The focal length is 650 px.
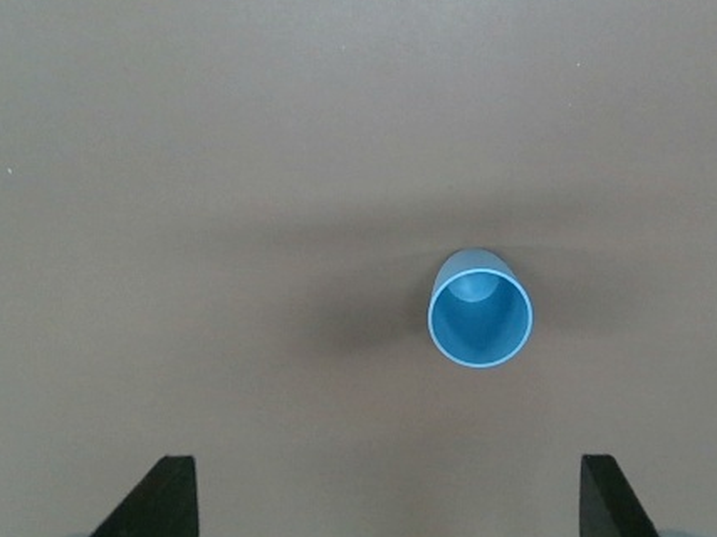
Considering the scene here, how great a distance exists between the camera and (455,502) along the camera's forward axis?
65.2cm

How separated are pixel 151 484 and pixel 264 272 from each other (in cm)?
45.3

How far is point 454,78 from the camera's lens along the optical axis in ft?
1.74

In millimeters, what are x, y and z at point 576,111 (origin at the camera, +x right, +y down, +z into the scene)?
(184, -133, 527)

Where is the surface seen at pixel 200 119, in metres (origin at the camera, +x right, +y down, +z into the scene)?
(-0.133, -0.127, 0.563)

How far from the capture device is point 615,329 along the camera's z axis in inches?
22.89

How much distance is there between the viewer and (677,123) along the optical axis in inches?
20.47

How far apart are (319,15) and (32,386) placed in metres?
0.44

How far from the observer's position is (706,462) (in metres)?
0.61

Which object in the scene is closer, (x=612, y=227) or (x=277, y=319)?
(x=612, y=227)

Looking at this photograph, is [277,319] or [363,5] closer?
[363,5]

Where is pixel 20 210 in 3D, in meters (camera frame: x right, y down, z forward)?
(-0.296, -0.052, 0.605)

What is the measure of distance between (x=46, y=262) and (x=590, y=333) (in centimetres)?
49.8

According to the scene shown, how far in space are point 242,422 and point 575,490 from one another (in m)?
0.33

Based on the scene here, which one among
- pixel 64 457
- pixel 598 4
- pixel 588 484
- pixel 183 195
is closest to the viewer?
pixel 588 484

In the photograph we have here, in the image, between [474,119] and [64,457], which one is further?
[64,457]

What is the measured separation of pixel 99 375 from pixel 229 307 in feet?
0.47

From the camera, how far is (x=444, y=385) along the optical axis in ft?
2.02

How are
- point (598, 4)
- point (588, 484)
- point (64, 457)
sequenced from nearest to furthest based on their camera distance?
point (588, 484) → point (598, 4) → point (64, 457)

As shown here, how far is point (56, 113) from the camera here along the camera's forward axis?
57.5cm

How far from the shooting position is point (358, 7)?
1.710 ft

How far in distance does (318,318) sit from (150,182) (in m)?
0.19

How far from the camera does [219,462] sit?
2.175 ft
